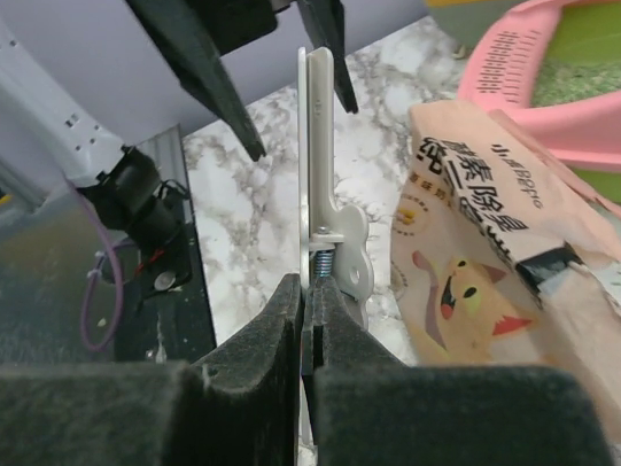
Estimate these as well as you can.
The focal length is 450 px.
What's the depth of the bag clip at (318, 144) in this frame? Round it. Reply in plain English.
Depth: 16 cm.
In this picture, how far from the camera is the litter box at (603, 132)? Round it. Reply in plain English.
It's about 37 cm away.
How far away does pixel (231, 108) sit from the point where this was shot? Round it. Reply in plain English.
About 18 cm from the camera.
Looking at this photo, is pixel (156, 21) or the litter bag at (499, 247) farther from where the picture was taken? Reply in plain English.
The litter bag at (499, 247).
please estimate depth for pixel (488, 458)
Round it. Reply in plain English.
The depth is 3 cm.
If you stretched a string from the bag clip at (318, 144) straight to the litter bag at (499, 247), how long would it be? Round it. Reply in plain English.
About 16 cm.
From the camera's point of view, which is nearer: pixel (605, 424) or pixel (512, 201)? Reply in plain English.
Pixel (605, 424) is nearer the lens.
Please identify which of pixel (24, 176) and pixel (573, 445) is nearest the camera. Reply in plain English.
Pixel (573, 445), by the look of it.
